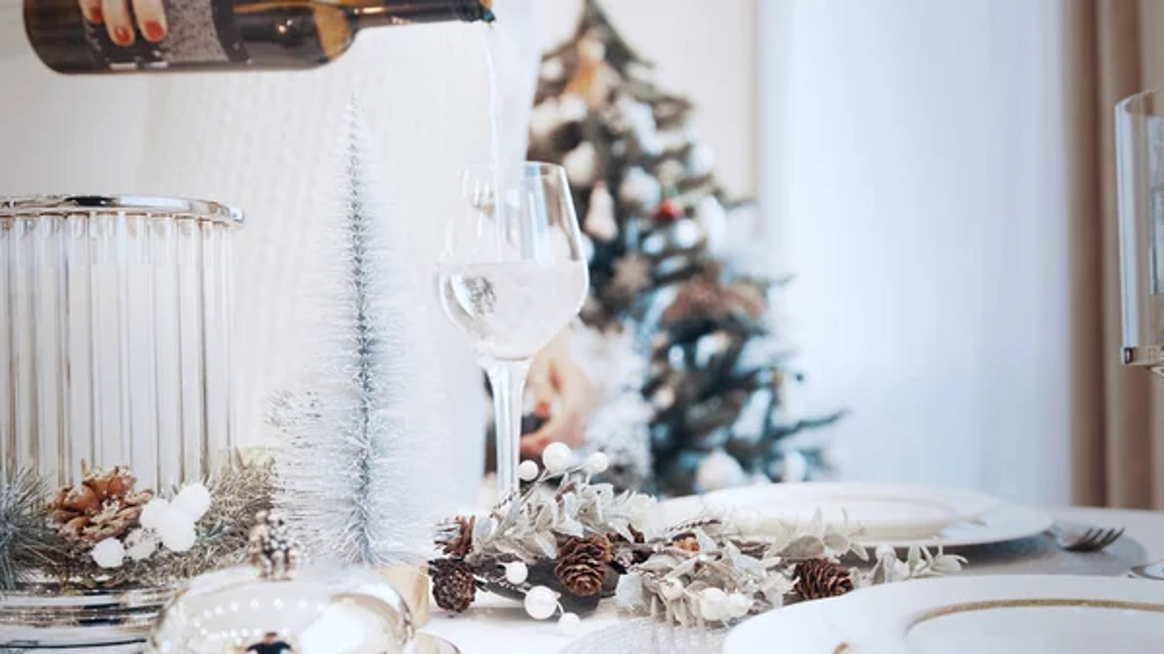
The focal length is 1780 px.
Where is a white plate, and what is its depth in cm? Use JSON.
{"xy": [846, 499], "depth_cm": 124.3}
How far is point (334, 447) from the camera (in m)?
0.874
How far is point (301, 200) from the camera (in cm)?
162.2
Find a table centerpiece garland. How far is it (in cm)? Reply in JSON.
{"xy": [646, 561], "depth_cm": 91.1}
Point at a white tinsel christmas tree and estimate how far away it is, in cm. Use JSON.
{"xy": [361, 387], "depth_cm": 87.9}
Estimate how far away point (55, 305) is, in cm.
92.6
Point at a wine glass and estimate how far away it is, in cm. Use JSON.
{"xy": [513, 282], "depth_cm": 106.9}
